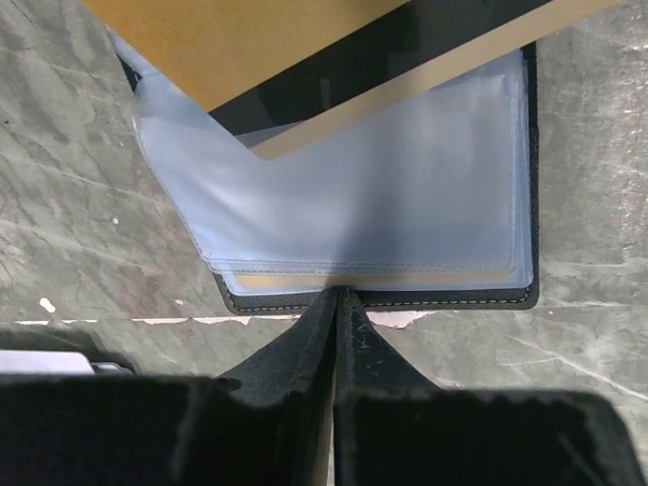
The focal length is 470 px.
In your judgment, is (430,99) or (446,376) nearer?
(430,99)

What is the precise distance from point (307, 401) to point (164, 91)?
0.086 meters

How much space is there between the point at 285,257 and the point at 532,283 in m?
0.075

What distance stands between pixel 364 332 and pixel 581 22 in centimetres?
8.6

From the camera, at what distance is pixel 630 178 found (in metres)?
0.116

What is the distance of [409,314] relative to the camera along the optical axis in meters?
0.155

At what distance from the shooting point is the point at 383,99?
97mm

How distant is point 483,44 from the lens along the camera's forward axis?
86mm

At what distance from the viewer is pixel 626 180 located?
0.116 metres

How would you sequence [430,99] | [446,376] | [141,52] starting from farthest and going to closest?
[446,376] → [430,99] → [141,52]

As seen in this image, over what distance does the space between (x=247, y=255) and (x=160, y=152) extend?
3.7 centimetres

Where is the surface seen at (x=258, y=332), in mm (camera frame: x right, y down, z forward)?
(-24, 33, 176)

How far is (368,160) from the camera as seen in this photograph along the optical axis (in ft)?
0.379

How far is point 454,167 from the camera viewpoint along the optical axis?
11.3 centimetres

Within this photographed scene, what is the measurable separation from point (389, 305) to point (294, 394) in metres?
0.085

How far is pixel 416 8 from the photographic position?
80 mm

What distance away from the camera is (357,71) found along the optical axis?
0.298 feet

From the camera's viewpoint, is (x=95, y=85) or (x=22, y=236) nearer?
(x=95, y=85)

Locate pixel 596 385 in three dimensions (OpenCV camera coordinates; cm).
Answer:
(9.3, 4.9, 15.1)

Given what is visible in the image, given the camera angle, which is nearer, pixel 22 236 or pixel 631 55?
pixel 631 55

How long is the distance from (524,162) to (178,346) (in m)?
0.146

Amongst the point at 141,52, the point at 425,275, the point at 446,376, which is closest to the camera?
the point at 141,52

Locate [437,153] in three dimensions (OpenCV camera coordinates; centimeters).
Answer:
(2.8, -2.2, 11.2)
